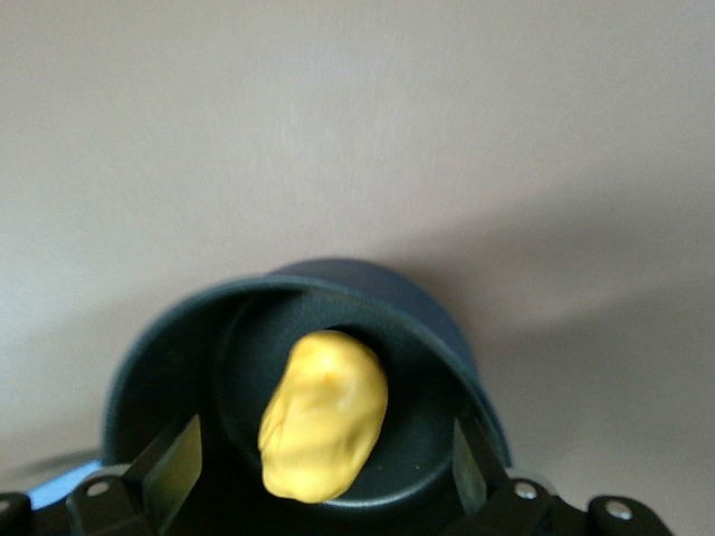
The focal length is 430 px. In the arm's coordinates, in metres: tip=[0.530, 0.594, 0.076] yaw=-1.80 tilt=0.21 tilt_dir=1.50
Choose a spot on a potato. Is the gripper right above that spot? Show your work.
Potato: pixel (324, 417)
Going straight down, the gripper lands at: (347, 397)
Gap right in the picture ≈ -0.010 m
Gap up in the picture ≈ -0.007 m
Picture right, in the arm's axes = (cos(yaw), sin(yaw)) = (cos(-1.80), sin(-1.80)) = (-0.227, -0.974)
Picture up, in the arm's axes = (-sin(yaw), cos(yaw)) = (0.974, -0.227)
Move = gap right × picture right + gap up × picture up = -0.010 × (-0.227, -0.974) + (-0.007) × (0.974, -0.227) = (-0.005, 0.011) m
New position = tip + move = (0.530, 0.594) + (-0.005, 0.011) = (0.525, 0.605) m
Distance to move = √((-0.005)² + 0.011²) = 0.012 m
Lined up (within 0.02 m)? 0.012 < 0.02, so yes
